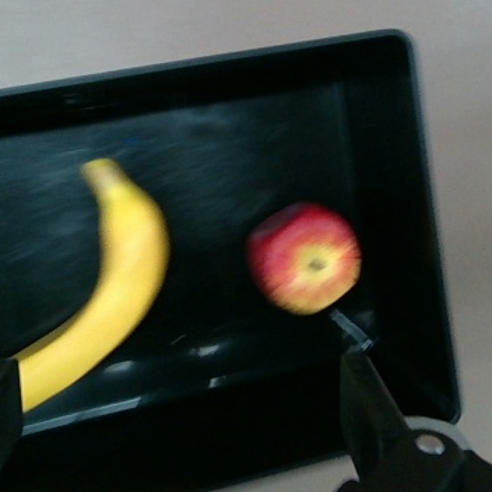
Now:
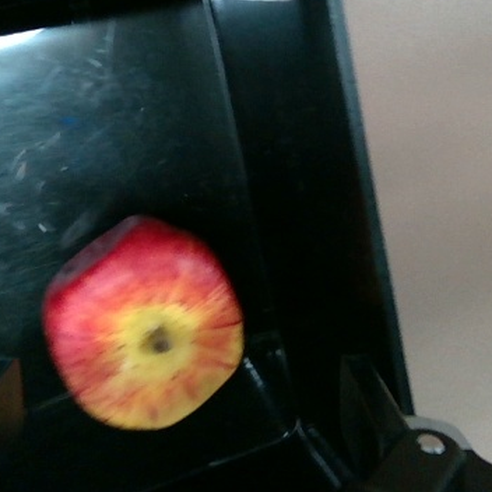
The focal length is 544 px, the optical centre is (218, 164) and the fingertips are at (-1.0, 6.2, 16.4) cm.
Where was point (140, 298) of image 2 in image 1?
[310, 241]
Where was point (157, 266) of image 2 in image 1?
[320, 225]
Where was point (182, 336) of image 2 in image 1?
[330, 261]
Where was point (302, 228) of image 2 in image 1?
[393, 213]
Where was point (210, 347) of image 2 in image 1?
[344, 268]
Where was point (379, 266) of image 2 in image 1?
[434, 242]
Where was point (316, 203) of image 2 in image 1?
[403, 200]
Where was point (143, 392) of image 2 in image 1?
[307, 290]
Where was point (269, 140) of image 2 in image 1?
[374, 166]
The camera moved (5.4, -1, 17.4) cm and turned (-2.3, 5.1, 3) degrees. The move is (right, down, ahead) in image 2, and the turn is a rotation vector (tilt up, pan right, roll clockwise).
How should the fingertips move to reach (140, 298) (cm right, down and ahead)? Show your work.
In image 1: (310, 241)
Lens distortion: small
Without the rotation = (310, 241) rotated by (2.3, -5.1, -3) degrees = (264, 215)
Disparity in x = 264 - 140 = 124 px
Pixels from centre = 264 - 218 = 46 px
Depth = (focal length × move right - pixels from centre × move ahead) / disparity = (544 × 5.4 - 46 × 17.4) / 124 = (2937.6 - 800.4) / 124 = 2137.2 / 124 = 17.2 cm
Right of the camera = (x - centre x) × depth / focal length = (140 - 218) × 17.2 / 544 = -2.5 cm
Down from the camera = (y - centre y) × depth / focal length = (298 - 164) × 17.2 / 544 = 4.2 cm
From the fingertips = (right, down, depth) - fingertips = (-2.5, 4.2, 17.2) - (-1.0, 6.2, 16.4) = (-1.5, -2.0, 0.8) cm
Is that point where the fingertips would close? no
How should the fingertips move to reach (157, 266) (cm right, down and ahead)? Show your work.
In image 1: (320, 225)
Lens distortion: small
Without the rotation = (320, 225) rotated by (2.3, -5.1, -3) degrees = (273, 198)
Disparity in x = 273 - 157 = 116 px
Pixels from centre = 273 - 218 = 55 px
Depth = (focal length × move right - pixels from centre × move ahead) / disparity = (544 × 5.4 - 55 × 17.4) / 116 = (2937.6 - 957) / 116 = 1980.6 / 116 = 17.1 cm
Right of the camera = (x - centre x) × depth / focal length = (157 - 218) × 17.1 / 544 = -1.9 cm
Down from the camera = (y - centre y) × depth / focal length = (266 - 164) × 17.1 / 544 = 3.2 cm
From the fingertips = (right, down, depth) - fingertips = (-1.9, 3.2, 17.1) - (-1.0, 6.2, 16.4) = (-0.9, -3.0, 0.7) cm
Is that point where the fingertips would close? no
